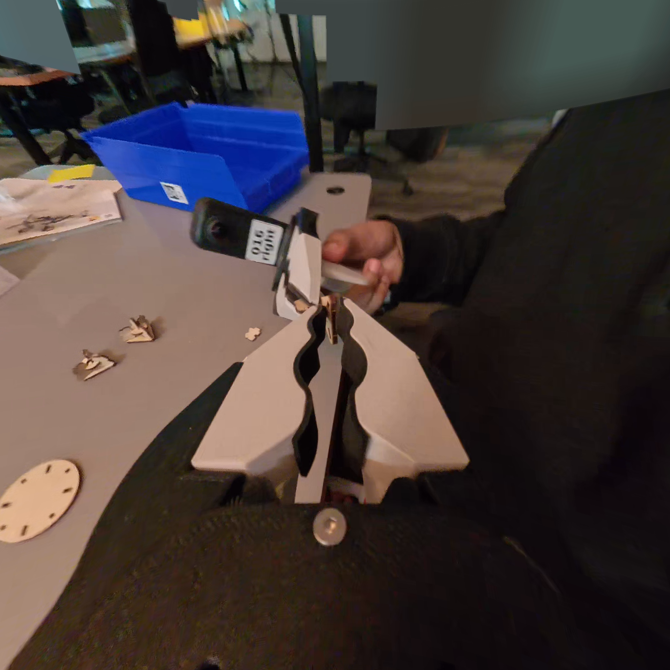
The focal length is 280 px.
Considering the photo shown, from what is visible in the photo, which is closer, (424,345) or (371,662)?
(371,662)

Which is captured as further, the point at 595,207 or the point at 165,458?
the point at 595,207

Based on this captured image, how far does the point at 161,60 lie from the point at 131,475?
8.826 feet

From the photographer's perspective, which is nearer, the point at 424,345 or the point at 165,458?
the point at 165,458

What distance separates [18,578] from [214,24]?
14.809 ft

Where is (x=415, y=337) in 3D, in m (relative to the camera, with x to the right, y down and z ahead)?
(0.110, 0.004, 0.385)

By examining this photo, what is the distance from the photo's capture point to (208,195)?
0.43 metres

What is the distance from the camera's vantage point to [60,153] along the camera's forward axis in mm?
2462

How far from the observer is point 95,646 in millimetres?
38

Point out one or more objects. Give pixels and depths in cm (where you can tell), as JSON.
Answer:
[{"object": "wooden disc", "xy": [36, 500], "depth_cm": 20.6}, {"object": "blue bin", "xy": [203, 152]}]

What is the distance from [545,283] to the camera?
21.8cm

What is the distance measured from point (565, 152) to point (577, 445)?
21.9 cm

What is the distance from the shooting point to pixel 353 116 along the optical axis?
1.59 meters

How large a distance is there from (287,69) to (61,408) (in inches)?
232.90

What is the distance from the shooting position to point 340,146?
2.11 m

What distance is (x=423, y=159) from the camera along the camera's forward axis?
7.569ft

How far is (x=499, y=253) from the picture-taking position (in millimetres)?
272

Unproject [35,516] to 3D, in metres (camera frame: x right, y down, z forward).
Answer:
(-0.212, 0.129, 0.199)
